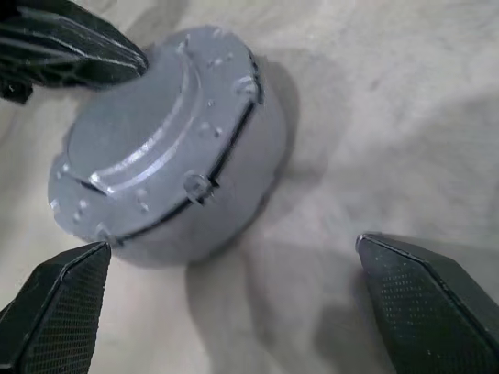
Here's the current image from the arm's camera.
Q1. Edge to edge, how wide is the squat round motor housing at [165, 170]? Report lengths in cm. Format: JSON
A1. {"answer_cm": 7.3}

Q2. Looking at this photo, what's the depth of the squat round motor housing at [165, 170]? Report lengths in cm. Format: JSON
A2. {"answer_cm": 10.7}

